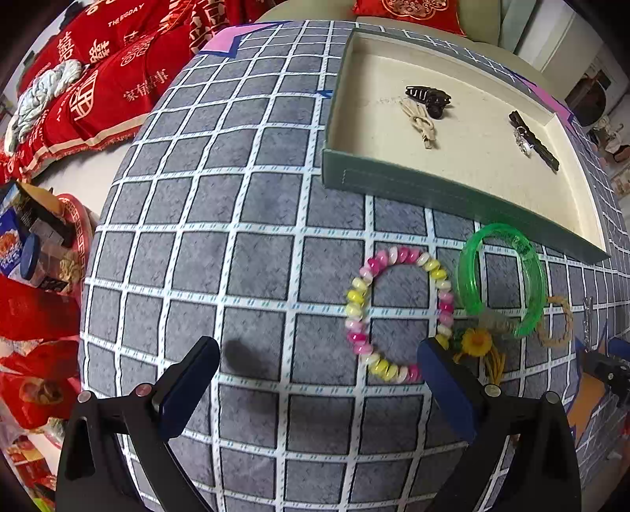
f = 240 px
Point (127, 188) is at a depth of 14.5 cm.
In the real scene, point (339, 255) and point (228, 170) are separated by 9.5 cm, point to point.
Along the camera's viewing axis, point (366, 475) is 10.2 cm out.
